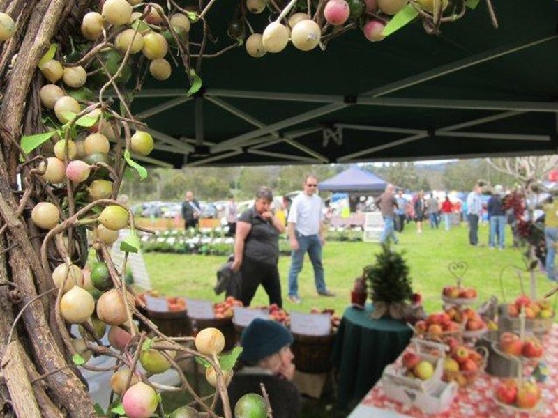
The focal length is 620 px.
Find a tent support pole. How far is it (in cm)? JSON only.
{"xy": [383, 147], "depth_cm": 511.1}
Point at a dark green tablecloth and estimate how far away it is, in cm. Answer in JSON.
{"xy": [365, 351], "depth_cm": 476.1}
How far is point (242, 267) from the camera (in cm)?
646.9
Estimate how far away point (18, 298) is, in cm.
191.8
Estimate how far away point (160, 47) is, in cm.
203.6
